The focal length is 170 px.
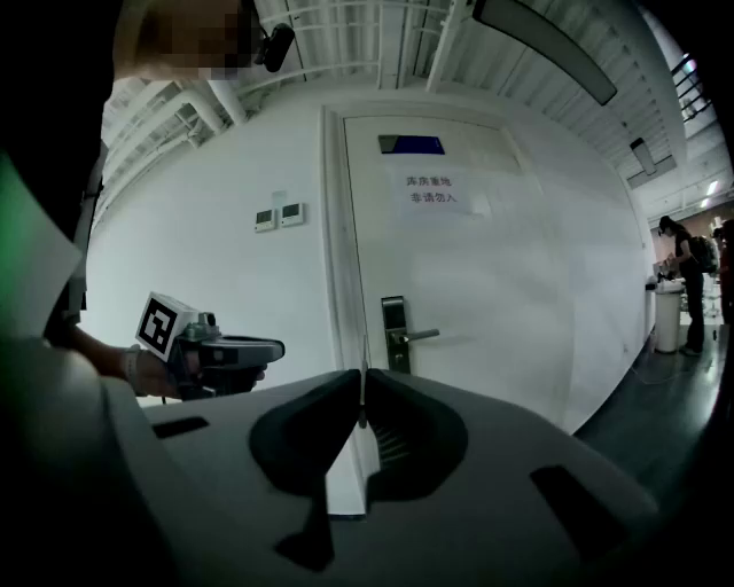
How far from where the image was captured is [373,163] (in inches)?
24.25

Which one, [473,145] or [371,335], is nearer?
[371,335]

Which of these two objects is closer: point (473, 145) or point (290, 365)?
point (290, 365)

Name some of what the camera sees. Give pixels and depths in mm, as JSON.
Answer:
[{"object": "paper notice", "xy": [431, 192], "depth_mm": 601}, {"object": "door jamb", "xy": [336, 265], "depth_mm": 557}]

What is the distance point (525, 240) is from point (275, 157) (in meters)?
1.170

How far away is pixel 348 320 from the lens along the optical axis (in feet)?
1.801

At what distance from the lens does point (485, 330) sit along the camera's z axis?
0.554m

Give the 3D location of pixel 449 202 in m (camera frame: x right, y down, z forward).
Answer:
(0.313, -0.336, 0.597)

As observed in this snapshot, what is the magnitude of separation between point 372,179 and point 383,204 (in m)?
0.124

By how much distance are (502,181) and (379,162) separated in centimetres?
58.0

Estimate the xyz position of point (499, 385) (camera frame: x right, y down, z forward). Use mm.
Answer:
(517, 382, 534)

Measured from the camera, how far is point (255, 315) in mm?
572

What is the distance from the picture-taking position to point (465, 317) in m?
0.560

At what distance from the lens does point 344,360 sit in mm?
529

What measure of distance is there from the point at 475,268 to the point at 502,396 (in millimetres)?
531

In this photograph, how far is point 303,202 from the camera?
1.967 ft

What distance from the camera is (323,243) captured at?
55.6 cm

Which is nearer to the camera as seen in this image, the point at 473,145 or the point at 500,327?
the point at 500,327
